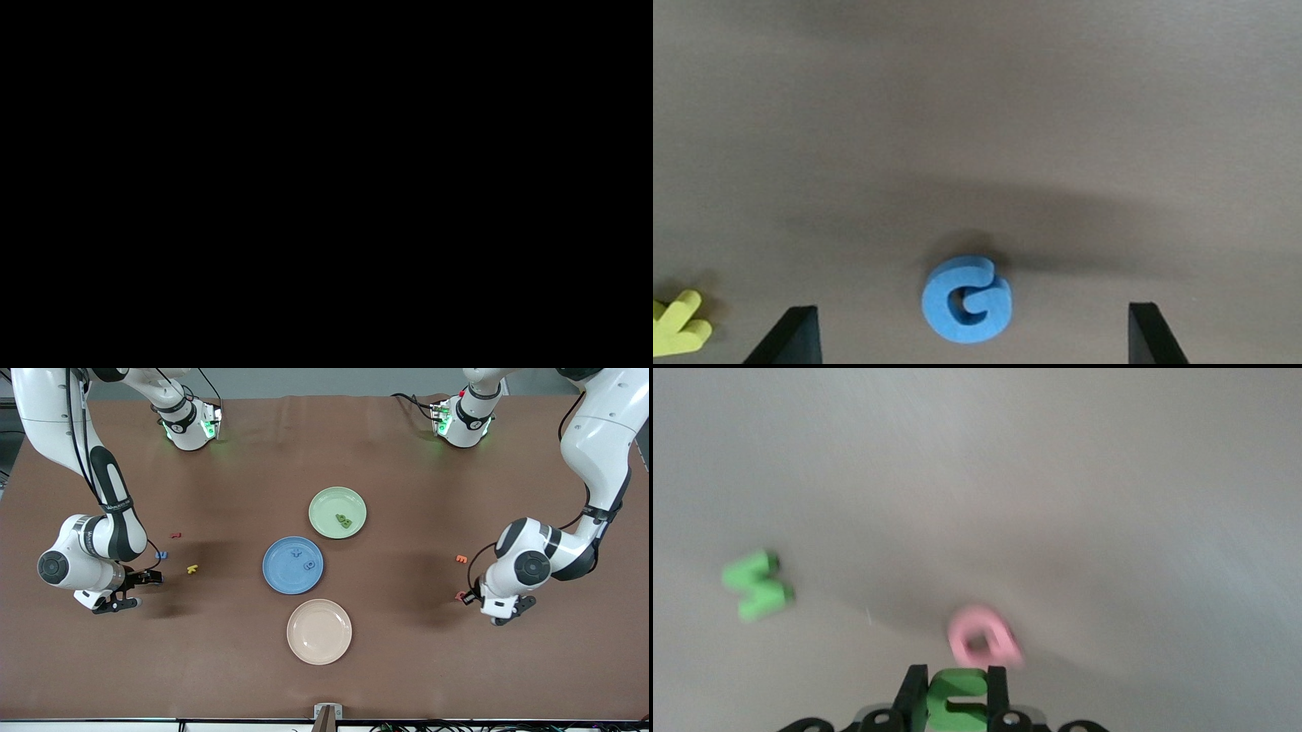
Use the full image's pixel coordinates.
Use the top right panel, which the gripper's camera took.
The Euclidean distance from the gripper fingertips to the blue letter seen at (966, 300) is 3.3 cm.
